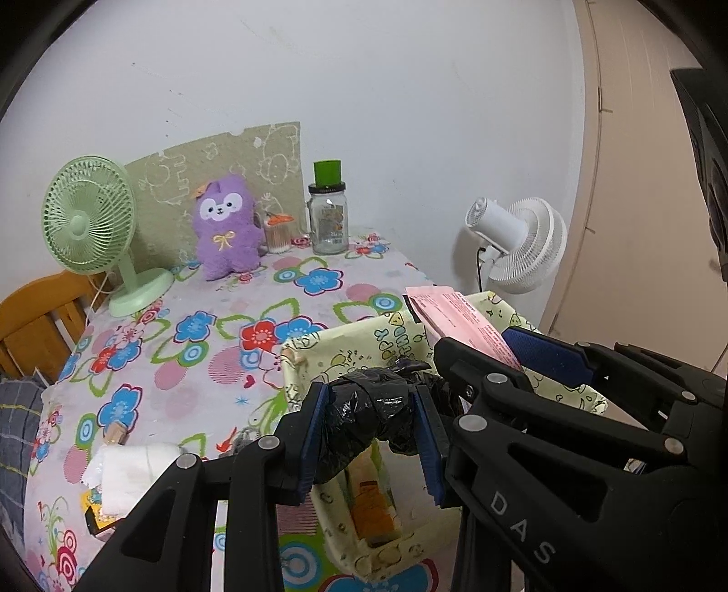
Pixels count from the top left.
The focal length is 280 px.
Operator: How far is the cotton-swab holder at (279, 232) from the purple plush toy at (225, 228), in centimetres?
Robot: approx. 11.8 centimeters
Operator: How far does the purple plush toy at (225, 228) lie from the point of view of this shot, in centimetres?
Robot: approx. 46.2 centimeters
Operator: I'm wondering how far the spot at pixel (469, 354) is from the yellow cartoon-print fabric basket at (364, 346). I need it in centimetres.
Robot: approx. 11.7 centimeters
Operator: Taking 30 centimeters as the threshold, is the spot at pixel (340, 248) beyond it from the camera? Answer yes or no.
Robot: yes
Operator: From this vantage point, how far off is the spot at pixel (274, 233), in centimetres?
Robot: approx. 54.2 centimeters
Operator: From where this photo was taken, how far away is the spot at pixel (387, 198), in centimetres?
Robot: approx. 67.2 centimeters
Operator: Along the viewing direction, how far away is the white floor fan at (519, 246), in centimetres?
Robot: approx. 64.0 centimeters
